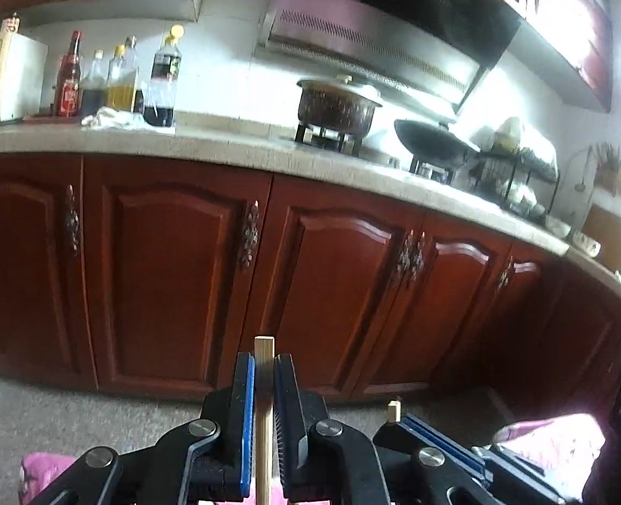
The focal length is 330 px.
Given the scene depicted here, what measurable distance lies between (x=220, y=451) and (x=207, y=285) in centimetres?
70.9

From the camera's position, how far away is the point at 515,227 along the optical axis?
0.918 meters

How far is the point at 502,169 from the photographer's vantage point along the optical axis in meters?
1.356

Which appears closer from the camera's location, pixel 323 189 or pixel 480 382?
pixel 323 189

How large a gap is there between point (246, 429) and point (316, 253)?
70.9 centimetres

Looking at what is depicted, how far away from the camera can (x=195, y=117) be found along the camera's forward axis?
1.056 m

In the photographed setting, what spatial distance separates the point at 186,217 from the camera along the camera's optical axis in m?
0.666

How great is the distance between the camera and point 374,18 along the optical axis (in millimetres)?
962

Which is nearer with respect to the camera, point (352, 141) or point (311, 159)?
point (311, 159)

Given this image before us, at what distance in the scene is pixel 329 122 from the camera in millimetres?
863

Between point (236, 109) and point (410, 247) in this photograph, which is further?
point (236, 109)

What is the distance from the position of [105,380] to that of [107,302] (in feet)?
0.921

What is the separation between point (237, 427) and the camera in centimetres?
7.8

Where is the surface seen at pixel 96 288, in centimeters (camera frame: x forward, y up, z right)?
(66.2, -7.7, -49.9)

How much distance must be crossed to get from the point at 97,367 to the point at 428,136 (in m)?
1.205

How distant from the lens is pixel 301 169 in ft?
2.211

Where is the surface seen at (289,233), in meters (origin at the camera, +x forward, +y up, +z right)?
(0.745, 0.043, -0.046)

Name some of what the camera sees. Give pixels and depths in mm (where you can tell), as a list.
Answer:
- grey floor [50, 420]: 661 mm
- upright wooden chopstick [263, 500]
- wok [433, 142]: 973 mm
- pot [339, 107]: 830 mm
